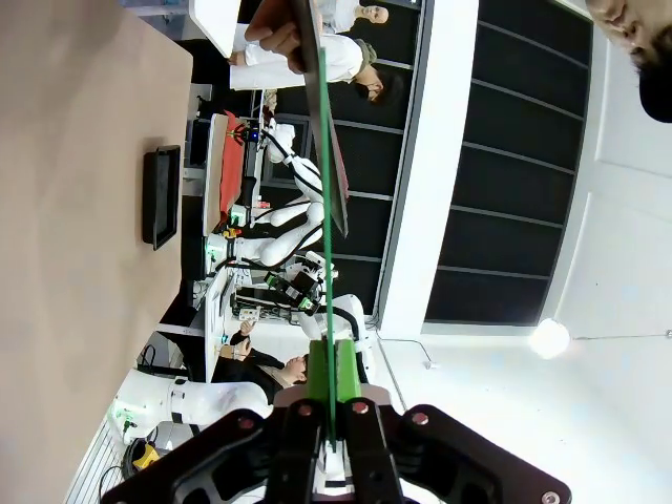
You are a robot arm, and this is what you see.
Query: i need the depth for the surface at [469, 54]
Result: about 3.93 m
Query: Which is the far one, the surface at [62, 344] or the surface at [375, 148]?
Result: the surface at [375, 148]
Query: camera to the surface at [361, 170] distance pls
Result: about 4.64 m
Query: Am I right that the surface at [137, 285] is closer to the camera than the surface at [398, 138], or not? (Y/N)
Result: Y
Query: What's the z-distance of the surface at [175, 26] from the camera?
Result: about 2.37 m
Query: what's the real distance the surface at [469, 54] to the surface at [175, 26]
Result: about 3.32 m
